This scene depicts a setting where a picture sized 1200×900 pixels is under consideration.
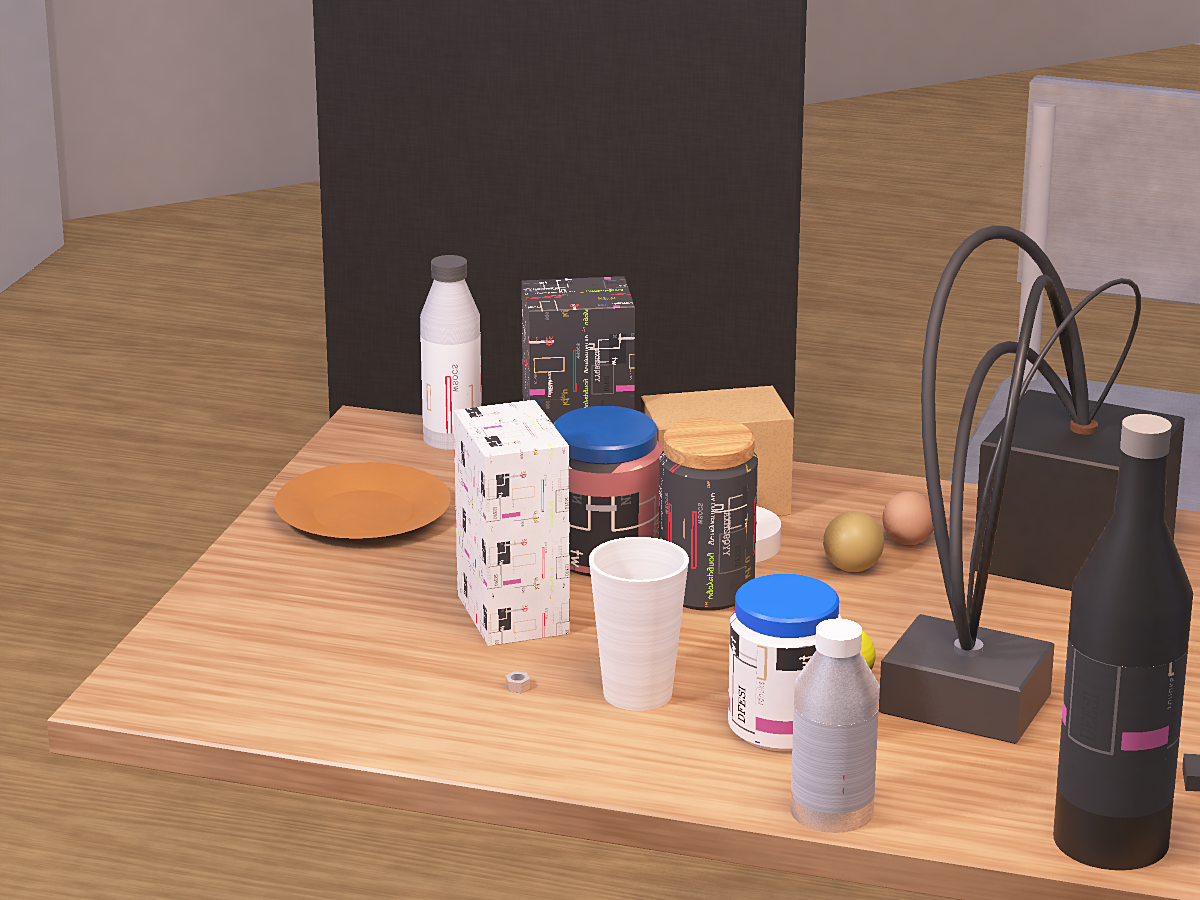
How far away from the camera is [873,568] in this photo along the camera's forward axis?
7.563 ft

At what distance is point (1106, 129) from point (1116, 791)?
1.79 m

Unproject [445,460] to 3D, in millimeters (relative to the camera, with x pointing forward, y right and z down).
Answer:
(2487, -131, 9)

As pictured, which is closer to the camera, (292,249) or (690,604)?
(690,604)

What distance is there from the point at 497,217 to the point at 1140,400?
114.0cm

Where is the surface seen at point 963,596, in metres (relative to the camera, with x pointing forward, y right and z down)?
(2.034, 0.251, 0.101)

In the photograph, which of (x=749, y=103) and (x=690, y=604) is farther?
(x=749, y=103)

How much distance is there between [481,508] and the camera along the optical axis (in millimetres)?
2153

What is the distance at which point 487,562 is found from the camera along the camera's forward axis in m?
2.16

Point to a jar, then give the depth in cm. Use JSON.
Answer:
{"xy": [609, 478], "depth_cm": 224.8}

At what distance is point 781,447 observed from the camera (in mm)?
2364

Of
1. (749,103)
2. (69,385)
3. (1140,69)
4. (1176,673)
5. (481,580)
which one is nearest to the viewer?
(1176,673)

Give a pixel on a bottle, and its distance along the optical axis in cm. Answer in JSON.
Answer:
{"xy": [835, 733], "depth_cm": 192.1}

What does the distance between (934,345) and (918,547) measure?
0.30 metres

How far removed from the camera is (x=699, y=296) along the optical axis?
14.240 feet

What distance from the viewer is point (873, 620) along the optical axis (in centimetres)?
222.6

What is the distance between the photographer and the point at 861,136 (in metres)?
6.02

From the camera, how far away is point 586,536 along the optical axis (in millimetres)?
2271

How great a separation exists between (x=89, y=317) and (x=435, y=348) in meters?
2.75
